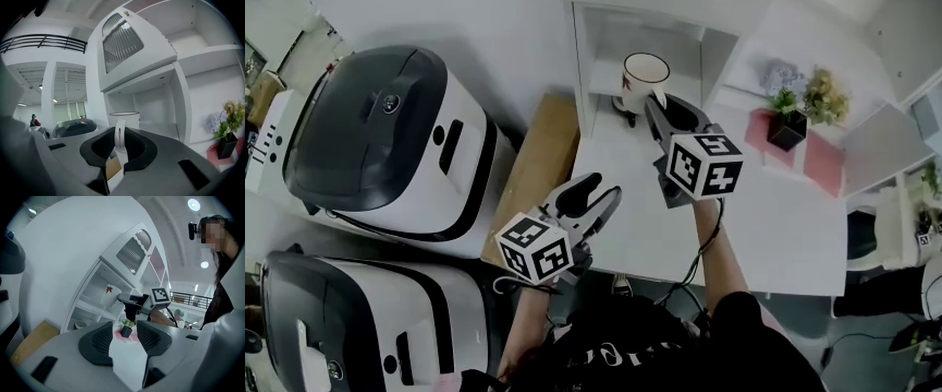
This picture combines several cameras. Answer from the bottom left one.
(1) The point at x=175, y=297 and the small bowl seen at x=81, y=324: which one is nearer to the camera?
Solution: The small bowl seen at x=81, y=324
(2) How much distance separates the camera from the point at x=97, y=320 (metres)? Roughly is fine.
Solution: Approximately 0.52 m
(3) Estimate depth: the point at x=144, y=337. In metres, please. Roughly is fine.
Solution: Approximately 0.07 m
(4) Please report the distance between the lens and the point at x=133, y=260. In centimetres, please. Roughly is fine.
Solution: Approximately 36 cm
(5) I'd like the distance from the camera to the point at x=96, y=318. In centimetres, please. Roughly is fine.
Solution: Approximately 52 cm
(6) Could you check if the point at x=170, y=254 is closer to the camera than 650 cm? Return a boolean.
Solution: True
